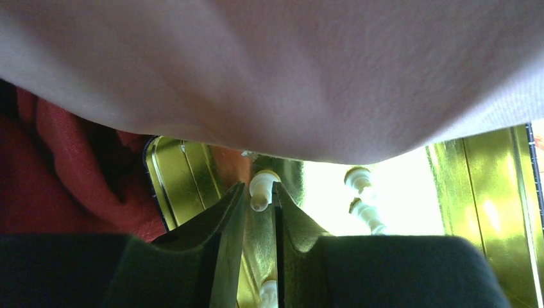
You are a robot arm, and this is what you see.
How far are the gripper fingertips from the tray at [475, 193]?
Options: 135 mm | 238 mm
135 mm
